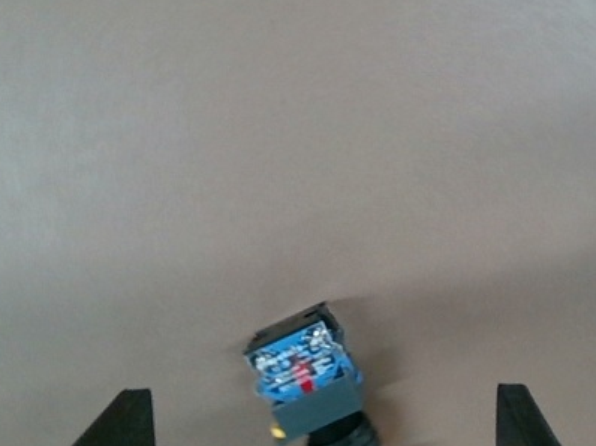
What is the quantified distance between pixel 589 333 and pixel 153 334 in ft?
0.614

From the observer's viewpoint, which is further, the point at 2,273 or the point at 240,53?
the point at 2,273

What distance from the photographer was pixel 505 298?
243mm

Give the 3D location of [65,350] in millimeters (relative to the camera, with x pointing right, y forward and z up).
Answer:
(-97, 262, -53)

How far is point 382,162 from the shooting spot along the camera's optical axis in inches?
9.43

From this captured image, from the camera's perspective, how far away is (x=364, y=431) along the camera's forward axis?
0.769 ft

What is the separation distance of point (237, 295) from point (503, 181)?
0.402 ft

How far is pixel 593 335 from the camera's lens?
242 mm

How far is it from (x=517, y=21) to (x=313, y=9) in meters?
0.084

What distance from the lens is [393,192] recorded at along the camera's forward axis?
241 mm

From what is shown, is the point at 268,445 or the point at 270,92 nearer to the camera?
the point at 270,92

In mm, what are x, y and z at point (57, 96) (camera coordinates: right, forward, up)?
(-98, 247, 52)

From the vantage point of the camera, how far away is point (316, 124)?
0.240m

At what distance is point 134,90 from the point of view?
0.800 ft

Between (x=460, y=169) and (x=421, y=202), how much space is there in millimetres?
21

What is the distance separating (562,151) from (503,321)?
77mm

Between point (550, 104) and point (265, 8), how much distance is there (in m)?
0.125

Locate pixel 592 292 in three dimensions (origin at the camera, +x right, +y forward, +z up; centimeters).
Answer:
(12.7, 23.9, -3.0)

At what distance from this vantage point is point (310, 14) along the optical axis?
0.765 feet

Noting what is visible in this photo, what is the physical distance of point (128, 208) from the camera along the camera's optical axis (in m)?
0.251

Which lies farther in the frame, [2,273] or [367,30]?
[2,273]
